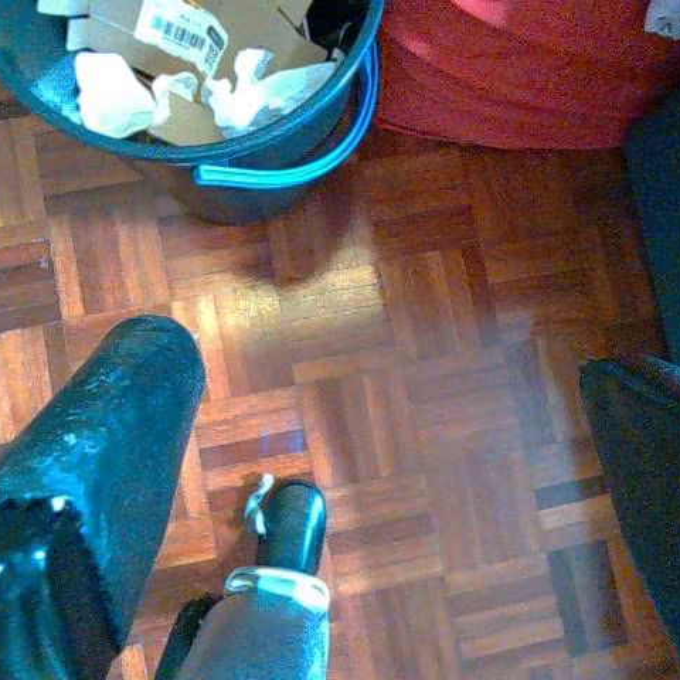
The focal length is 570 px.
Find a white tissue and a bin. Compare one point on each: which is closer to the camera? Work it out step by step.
White tissue: at (118, 105), depth ≈ 49.2 cm
Bin: at (240, 180), depth ≈ 43.6 cm
Comparison: 43.6 < 49.2
Closer to the camera: bin
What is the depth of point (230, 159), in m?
0.423
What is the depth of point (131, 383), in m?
0.075
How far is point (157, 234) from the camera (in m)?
0.657
